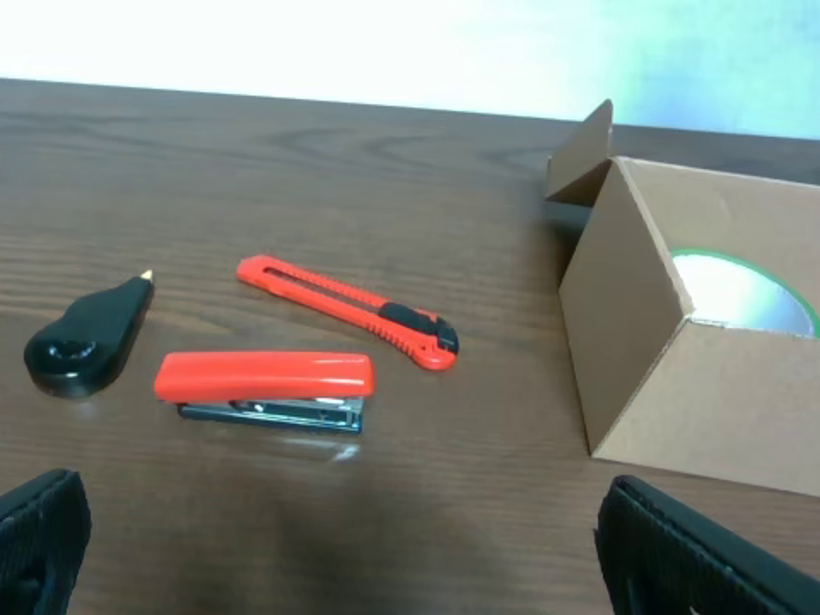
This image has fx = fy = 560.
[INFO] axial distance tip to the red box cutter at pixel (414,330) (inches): 8.3
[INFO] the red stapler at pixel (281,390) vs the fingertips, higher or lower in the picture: higher
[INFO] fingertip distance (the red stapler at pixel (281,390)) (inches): 6.4
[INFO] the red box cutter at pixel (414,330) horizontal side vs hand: right
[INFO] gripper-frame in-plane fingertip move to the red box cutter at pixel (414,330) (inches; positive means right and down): 1.6, 3.1
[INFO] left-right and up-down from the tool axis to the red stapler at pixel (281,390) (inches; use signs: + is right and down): -1.1, 2.9
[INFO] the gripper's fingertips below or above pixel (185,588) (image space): above
